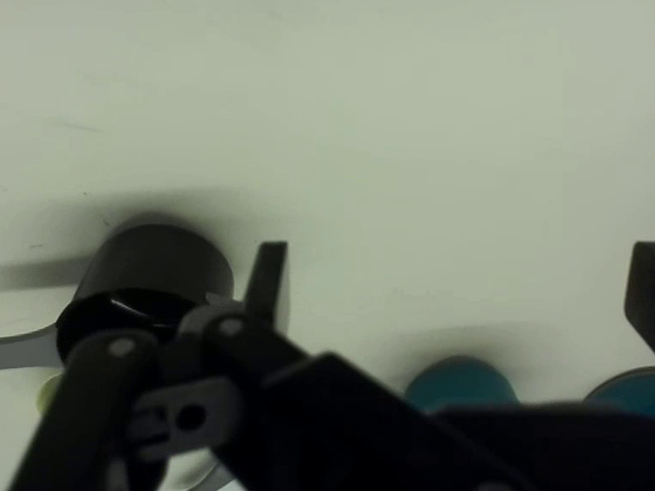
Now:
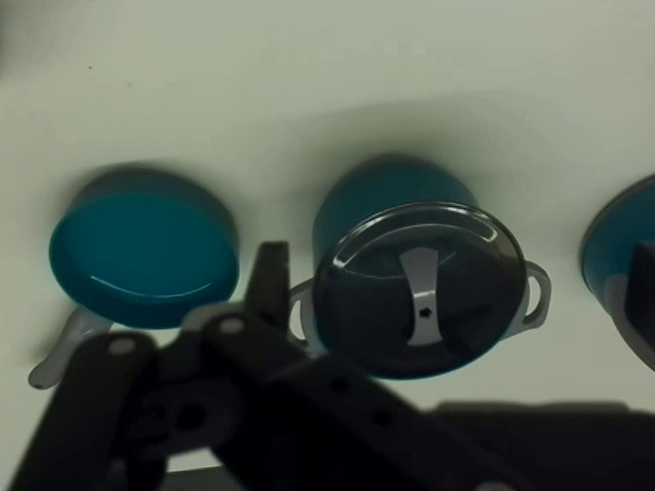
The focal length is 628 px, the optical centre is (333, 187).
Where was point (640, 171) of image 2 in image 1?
[617, 370]
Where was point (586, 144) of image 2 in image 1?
[584, 353]
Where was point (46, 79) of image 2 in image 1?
hidden
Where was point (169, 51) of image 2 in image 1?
[332, 295]
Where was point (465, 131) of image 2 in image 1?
[508, 344]
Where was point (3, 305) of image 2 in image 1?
hidden
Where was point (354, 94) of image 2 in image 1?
[442, 321]
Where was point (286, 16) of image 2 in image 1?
[409, 279]
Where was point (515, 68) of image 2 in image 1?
[544, 310]
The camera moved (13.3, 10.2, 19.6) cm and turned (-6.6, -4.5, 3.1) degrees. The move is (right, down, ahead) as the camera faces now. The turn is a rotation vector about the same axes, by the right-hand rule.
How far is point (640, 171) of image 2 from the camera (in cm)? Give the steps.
In image 1: (617, 370)
Lens distortion: small
Corrected for the turn = (617, 370) rotated by (6.6, 4.5, -3.1) degrees = (678, 282)
Parallax in y = 282 - 171 = 111 px
Pixels from centre = 282 - 187 = 95 px
Depth = (focal length · move down - pixels from centre · move ahead) / parallax = (628 · 10.2 - 95 · 19.6) / 111 = (6405.6 - 1862) / 111 = 4543.6 / 111 = 40.9 cm
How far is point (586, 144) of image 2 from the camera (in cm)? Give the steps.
In image 1: (584, 353)
Lens distortion: small
Corrected for the turn = (584, 353) rotated by (6.6, 4.5, -3.1) degrees = (644, 267)
Parallax in y = 267 - 144 = 123 px
Pixels from centre = 267 - 187 = 80 px
Depth = (focal length · move down - pixels from centre · move ahead) / parallax = (628 · 10.2 - 80 · 19.6) / 123 = (6405.6 - 1568) / 123 = 4837.6 / 123 = 39.3 cm
